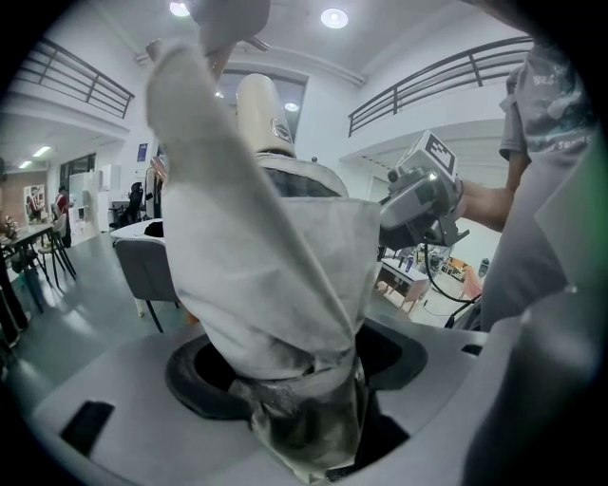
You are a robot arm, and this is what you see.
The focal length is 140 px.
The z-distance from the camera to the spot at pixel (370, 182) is 3.5 m.
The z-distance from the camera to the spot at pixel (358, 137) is 2.6 m.
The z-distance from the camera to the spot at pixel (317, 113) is 2.7 m.
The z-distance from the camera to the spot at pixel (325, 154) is 3.0 m.
